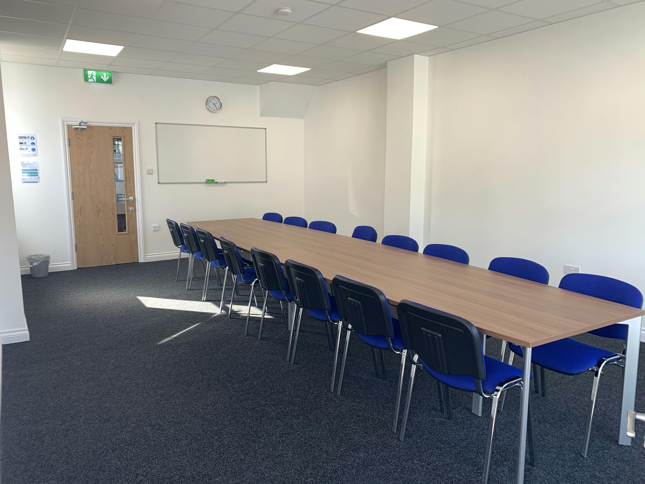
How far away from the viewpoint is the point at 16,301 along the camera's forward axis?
399 centimetres

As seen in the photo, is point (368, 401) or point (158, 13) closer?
point (368, 401)

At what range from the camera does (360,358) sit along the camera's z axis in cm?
371

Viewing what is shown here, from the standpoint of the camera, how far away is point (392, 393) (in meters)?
3.13

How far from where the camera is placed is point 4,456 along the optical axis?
7.95 ft

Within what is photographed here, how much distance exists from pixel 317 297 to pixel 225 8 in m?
2.93

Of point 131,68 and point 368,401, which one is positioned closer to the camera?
point 368,401

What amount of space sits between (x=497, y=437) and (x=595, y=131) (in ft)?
10.9

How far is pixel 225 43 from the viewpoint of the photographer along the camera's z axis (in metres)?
5.45

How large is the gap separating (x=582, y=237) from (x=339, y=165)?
14.6 ft

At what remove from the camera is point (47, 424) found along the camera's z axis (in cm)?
275

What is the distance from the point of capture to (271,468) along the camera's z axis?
7.64 ft

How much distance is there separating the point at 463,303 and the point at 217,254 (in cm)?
320

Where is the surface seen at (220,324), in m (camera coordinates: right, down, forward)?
(-1.04, 0.83, 4.56)

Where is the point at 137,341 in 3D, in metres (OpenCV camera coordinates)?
(-1.68, 0.90, 4.08)

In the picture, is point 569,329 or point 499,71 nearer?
point 569,329

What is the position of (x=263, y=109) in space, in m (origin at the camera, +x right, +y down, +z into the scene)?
(-1.10, -2.46, 8.38)

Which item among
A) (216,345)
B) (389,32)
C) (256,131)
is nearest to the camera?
(216,345)

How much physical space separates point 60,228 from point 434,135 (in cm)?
578

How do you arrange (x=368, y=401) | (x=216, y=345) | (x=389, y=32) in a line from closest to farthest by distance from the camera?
(x=368, y=401) < (x=216, y=345) < (x=389, y=32)

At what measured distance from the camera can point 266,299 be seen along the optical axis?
4.25 meters

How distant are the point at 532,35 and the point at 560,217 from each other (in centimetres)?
200

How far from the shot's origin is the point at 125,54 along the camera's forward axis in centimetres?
600
